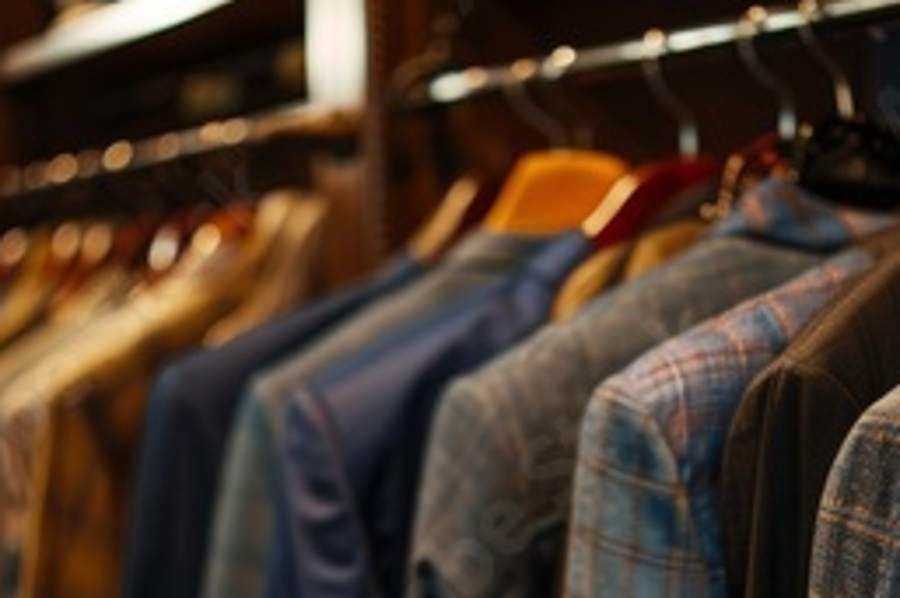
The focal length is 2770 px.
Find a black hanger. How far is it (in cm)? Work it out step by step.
Location: (852, 145)
Endpoints: (803, 1), (887, 208)
Span in the image = √((887 − 803)² + (208 − 1)²) = 223 px
Physical span ≈ 19.0 cm
Distance from the camera = focal length × physical span / span in the image = 2770 × 19.0 / 223 = 236.0 cm
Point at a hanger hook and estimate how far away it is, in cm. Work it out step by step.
Location: (765, 75)
Endpoints: (744, 15), (793, 138)
Span in the image = √((793 − 744)² + (138 − 15)²) = 132 px
Physical span ≈ 11.5 cm
Distance from the camera = focal length × physical span / span in the image = 2770 × 11.5 / 132 = 241.3 cm
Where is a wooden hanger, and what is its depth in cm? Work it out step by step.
Location: (656, 176)
Endpoints: (621, 243), (663, 36)
Span in the image = √((663 − 621)² + (243 − 36)²) = 211 px
Physical span ≈ 19.2 cm
Distance from the camera = focal length × physical span / span in the image = 2770 × 19.2 / 211 = 252.1 cm
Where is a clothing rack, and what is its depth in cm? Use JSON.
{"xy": [64, 176], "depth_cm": 353.3}
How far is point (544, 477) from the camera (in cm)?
230.3
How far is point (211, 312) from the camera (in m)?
3.025
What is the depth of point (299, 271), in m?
2.972
